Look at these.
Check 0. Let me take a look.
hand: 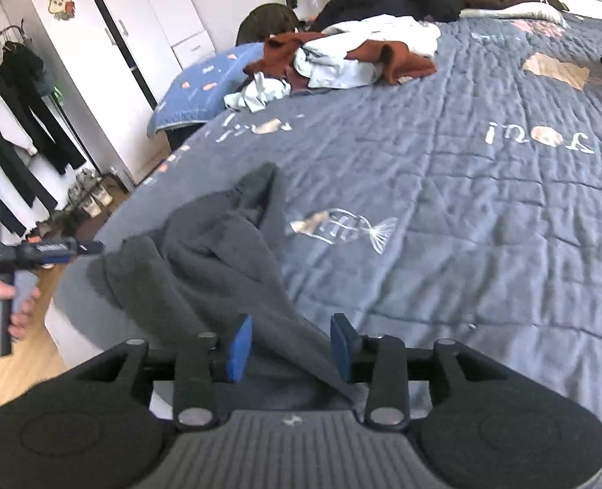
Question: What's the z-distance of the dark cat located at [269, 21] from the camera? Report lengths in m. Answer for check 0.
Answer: 1.377 metres.

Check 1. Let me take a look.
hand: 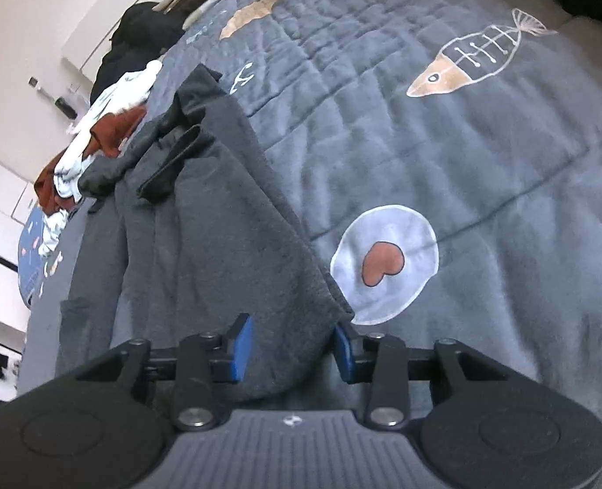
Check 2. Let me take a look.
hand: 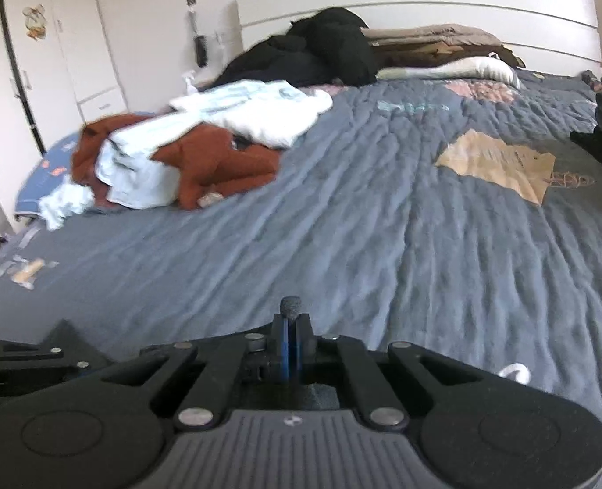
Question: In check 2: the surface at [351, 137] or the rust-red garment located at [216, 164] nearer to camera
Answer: That's the rust-red garment located at [216, 164].

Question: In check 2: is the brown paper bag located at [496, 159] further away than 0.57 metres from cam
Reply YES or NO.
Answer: NO

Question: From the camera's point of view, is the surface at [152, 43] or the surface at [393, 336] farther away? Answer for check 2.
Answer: The surface at [152, 43] is further.

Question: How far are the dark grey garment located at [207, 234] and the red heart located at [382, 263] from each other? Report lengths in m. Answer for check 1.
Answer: Approximately 0.113 metres.

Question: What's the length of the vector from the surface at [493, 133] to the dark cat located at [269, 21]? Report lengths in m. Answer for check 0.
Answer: My estimate is 1.434 metres.

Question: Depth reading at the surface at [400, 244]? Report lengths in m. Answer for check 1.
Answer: The depth is 0.162 metres.

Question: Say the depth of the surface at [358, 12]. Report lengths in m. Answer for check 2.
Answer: That's 1.059 metres.

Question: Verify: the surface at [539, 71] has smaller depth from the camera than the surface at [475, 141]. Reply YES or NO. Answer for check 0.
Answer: NO

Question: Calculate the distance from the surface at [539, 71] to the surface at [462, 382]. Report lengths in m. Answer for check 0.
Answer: Estimated: 0.850 metres.

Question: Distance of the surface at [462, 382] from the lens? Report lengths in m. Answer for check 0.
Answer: Approximately 0.063 metres.

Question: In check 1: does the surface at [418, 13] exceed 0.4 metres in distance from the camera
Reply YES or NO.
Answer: NO

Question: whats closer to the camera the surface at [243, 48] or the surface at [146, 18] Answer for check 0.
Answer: The closer one is the surface at [243, 48].

